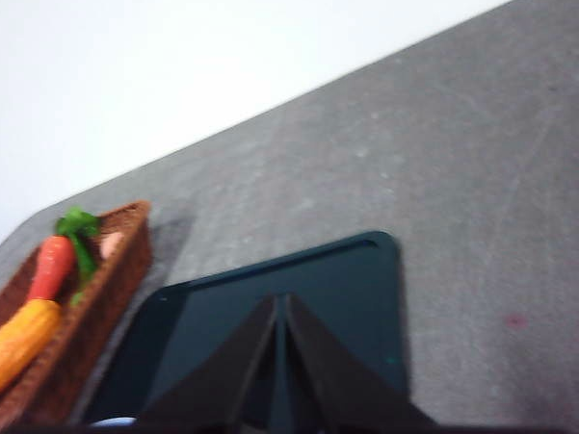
Operator: If a marble started at the brown wicker basket at [40, 397] and rolled straight toward the right edge of the photo, would it cross the photo's centre line?
Robot: yes
Operator: Which half of the photo, left or right, would you crop off to keep the part of the brown wicker basket at [40, 397]?
Robot: right
